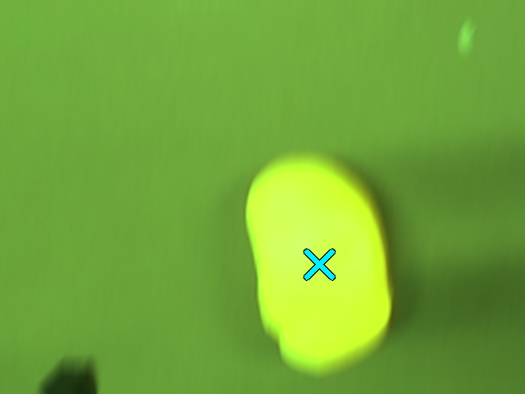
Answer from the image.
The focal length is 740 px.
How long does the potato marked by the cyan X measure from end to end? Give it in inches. 3.5 in
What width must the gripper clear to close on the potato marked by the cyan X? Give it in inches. 2.2 in
